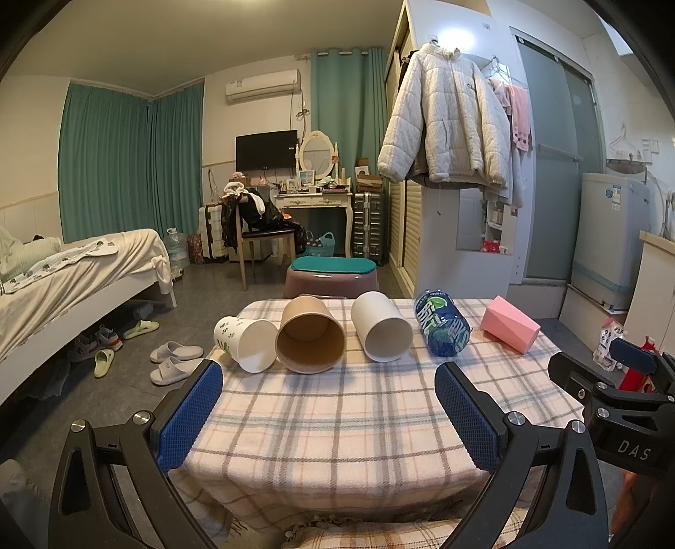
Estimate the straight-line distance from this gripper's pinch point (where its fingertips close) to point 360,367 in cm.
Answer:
22.7

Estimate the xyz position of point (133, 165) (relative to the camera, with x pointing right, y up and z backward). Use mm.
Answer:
(-2622, 1673, -2492)

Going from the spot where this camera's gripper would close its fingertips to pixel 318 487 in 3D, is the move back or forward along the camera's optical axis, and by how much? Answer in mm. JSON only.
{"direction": "forward", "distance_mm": 49}

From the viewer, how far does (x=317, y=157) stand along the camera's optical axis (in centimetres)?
254.2

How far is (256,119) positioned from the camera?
248.7cm

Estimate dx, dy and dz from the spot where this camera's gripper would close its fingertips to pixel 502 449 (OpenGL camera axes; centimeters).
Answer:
(5.2, -1.3, 7.7)

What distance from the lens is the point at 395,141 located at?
91.5 centimetres

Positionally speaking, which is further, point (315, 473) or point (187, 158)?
point (187, 158)

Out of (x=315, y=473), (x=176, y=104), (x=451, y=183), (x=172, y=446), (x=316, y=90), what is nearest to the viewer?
(x=172, y=446)

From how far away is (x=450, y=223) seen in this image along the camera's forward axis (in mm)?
1224

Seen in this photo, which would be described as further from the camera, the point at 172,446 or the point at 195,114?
the point at 195,114

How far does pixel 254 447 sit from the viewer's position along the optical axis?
216mm

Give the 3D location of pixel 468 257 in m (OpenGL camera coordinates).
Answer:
(0.782, 0.174, -1.280)

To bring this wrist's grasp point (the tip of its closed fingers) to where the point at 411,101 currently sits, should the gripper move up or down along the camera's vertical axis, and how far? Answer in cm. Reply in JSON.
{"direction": "up", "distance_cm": 85.3}

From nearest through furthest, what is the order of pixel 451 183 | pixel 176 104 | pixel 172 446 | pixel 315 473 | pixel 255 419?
pixel 172 446 < pixel 315 473 < pixel 255 419 < pixel 451 183 < pixel 176 104

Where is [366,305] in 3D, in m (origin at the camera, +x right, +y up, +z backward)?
(0.058, -0.024, -0.379)

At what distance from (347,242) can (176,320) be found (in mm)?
1669

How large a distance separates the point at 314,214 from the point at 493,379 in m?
2.531

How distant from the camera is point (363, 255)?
2.509m

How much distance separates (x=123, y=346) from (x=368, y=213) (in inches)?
88.65

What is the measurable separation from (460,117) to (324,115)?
198.9 cm

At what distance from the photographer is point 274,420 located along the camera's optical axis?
0.826 feet

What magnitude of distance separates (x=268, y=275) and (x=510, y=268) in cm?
197.1

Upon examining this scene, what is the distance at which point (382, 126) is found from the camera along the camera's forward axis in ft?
7.675

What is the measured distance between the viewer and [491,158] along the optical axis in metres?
0.855

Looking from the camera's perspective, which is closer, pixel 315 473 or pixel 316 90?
pixel 315 473

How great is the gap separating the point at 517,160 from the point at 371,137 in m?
1.814
